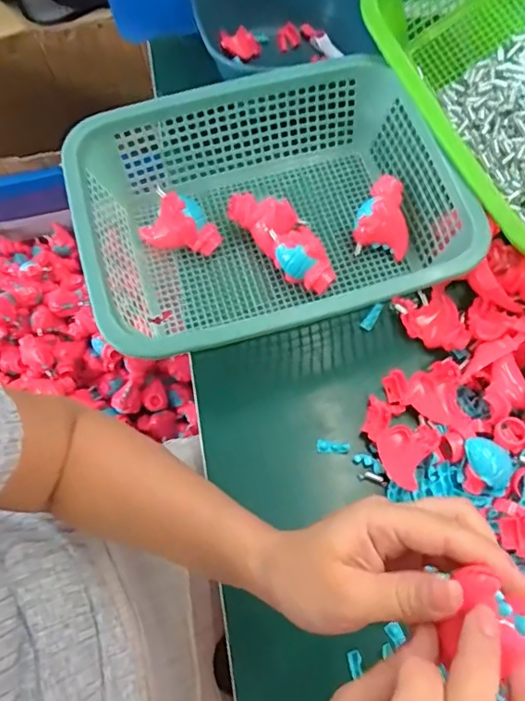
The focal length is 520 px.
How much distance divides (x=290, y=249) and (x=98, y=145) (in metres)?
0.216

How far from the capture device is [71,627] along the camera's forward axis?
1.158ft

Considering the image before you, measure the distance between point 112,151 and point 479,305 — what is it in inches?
15.66

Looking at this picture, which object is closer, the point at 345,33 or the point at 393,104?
the point at 393,104

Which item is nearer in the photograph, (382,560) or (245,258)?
(382,560)

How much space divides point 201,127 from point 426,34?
0.901 ft

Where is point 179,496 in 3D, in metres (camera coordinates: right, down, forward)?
(-0.052, 0.095, 0.331)

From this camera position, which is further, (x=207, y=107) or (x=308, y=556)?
(x=207, y=107)

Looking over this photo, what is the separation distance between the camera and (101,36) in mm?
1162

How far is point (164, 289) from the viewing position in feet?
1.803

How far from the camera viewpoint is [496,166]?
21.15 inches

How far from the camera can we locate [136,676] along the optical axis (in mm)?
374

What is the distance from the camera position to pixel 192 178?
58.6 centimetres

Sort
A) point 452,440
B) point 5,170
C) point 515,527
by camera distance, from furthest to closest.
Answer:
point 5,170 → point 452,440 → point 515,527

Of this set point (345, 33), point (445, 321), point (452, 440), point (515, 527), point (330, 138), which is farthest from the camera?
point (345, 33)

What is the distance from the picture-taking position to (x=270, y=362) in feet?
1.705

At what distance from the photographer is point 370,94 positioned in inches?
22.00

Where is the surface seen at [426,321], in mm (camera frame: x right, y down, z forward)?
(163, -26, 506)

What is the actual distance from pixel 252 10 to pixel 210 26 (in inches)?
2.24

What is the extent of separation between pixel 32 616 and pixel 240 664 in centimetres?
27.7

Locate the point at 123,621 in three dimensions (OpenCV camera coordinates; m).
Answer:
(-0.105, 0.209, 0.389)

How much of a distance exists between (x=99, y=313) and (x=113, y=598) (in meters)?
0.223

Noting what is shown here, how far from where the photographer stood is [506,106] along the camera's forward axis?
0.541 metres
